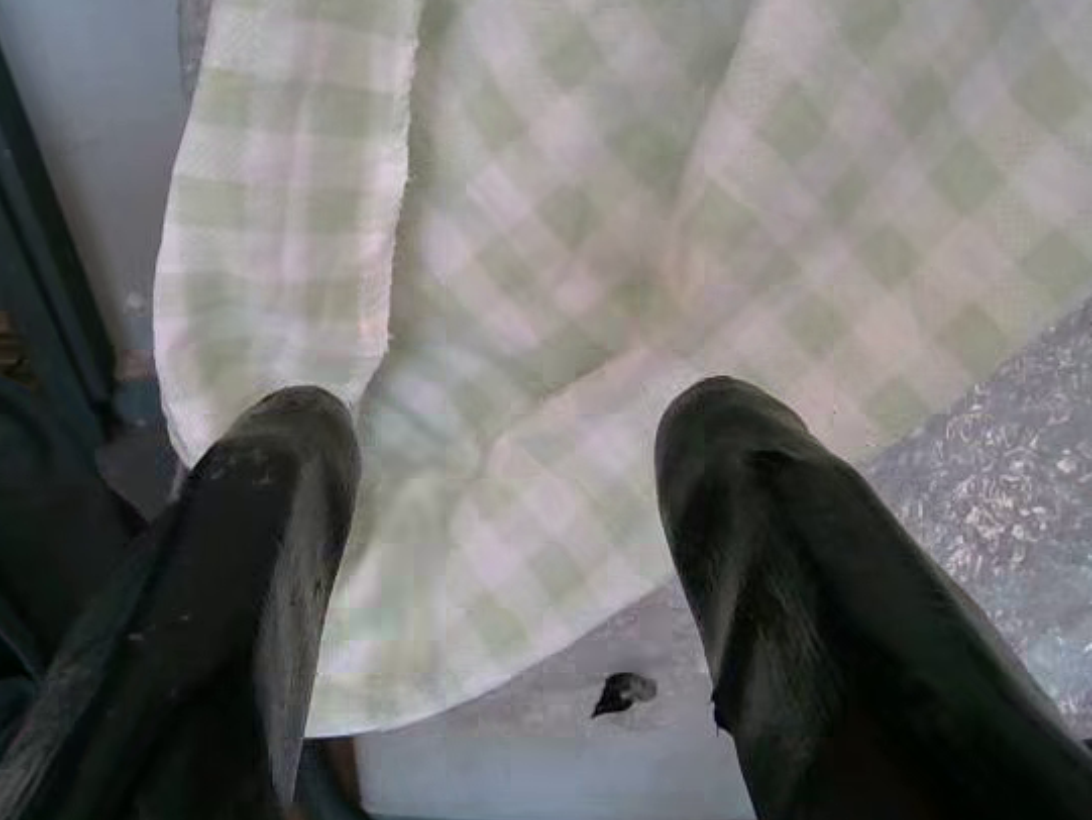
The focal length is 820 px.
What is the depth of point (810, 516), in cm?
7.0
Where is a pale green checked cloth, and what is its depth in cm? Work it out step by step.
Position in the image: (533, 164)
Edges: (156, 316), (1054, 316)
Apparent size = 1054 - 156 = 898 px
True size ≈ 19.0 cm
Distance = focal length × true size / apparent size = 820 × 19.0 / 898 = 17.3 cm
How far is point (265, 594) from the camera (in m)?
0.06
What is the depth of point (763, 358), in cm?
17.6
